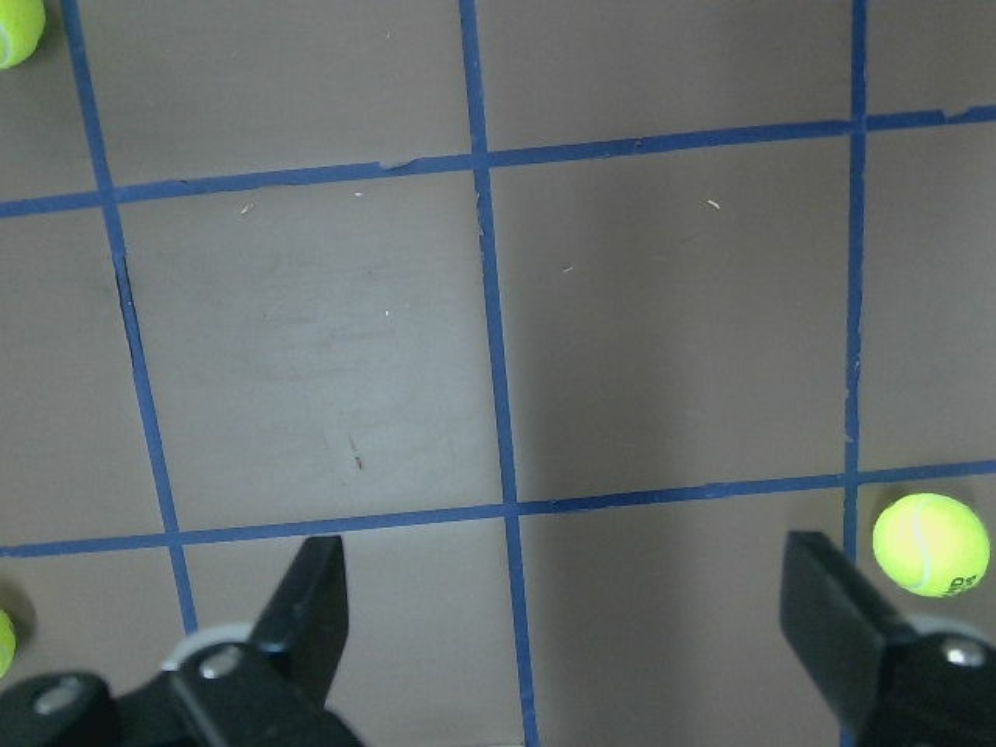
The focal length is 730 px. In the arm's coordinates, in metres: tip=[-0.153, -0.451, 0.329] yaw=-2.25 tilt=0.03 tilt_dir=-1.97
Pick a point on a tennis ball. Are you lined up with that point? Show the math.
Tennis ball: at (928, 537)
Going straight down, the gripper lands at: (524, 331)
Gap right in the picture ≈ 0.254 m
Gap up in the picture ≈ -0.129 m
Picture right, in the arm's axes = (cos(yaw), sin(yaw)) = (cos(-2.25), sin(-2.25)) = (-0.628, -0.778)
Picture up, in the arm's axes = (-sin(yaw), cos(yaw)) = (0.778, -0.628)
Move = gap right × picture right + gap up × picture up = 0.254 × (-0.628, -0.778) + (-0.129) × (0.778, -0.628) = (-0.260, -0.117) m
New position = tip + move = (-0.153, -0.451) + (-0.260, -0.117) = (-0.413, -0.568) m
Distance to move = √((-0.260)² + (-0.117)²) = 0.285 m
Lined up (within 0.02 m)? 0.285 ≥ 0.02, so no
